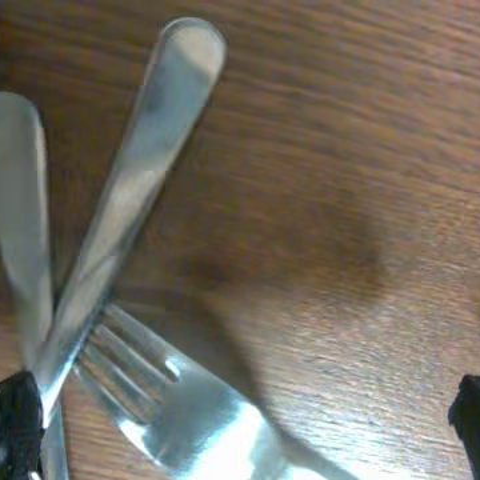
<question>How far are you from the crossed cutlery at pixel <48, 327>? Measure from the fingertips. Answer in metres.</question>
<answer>roughly 0.059 m</answer>
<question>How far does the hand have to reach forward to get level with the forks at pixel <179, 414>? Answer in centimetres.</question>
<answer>roughly 1.7 cm</answer>
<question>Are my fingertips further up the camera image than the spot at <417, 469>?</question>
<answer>yes</answer>
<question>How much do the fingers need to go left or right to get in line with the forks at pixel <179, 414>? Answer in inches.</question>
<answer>left 0.7 in</answer>
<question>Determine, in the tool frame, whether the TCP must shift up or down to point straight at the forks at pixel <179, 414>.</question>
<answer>down</answer>
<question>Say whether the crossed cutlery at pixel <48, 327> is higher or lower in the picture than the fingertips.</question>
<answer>higher</answer>
